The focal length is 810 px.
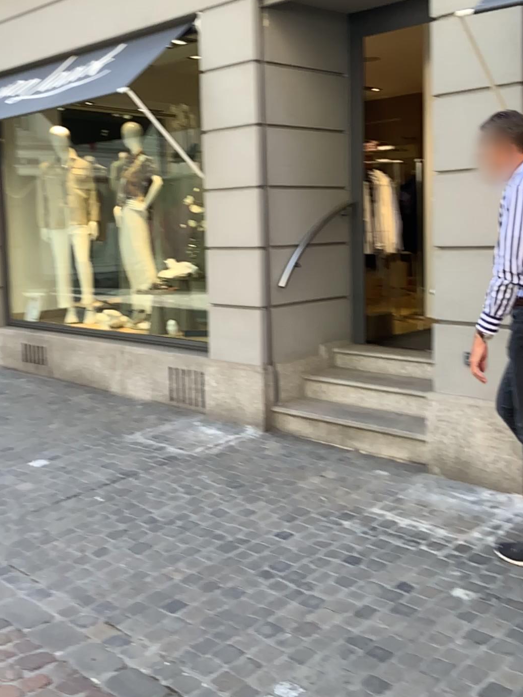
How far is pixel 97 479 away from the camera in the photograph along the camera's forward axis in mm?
4629

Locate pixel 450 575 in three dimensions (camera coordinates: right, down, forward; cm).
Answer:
(77, 92, 342)

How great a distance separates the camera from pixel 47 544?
3815mm

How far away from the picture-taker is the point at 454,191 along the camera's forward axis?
431 cm

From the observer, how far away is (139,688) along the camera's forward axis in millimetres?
2706

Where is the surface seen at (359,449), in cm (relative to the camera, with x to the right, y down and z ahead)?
(59, 61, 502)

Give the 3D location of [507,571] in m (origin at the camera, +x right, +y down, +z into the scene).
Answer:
(1.01, 0.91, 3.43)

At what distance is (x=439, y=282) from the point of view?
4474 millimetres

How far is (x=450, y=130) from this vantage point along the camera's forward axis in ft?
14.0

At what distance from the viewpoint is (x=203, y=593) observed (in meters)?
3.32

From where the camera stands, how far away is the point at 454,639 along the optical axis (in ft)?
9.68

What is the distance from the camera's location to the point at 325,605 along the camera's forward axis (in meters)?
3.21
